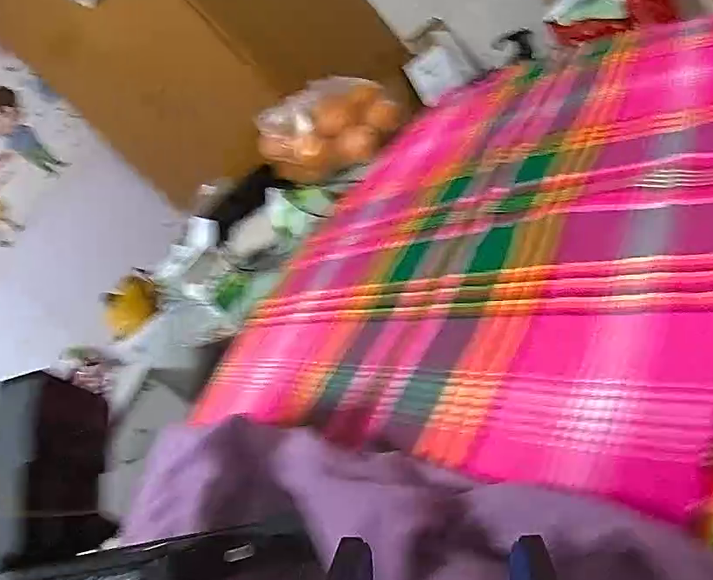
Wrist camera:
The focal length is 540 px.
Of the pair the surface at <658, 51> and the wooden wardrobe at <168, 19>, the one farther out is the wooden wardrobe at <168, 19>.
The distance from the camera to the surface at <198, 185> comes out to 172.7 centimetres.
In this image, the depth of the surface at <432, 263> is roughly 34.0 centimetres.
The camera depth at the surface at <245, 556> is 18.4 centimetres.
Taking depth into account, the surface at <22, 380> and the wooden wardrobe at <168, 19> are 131.3 centimetres apart.
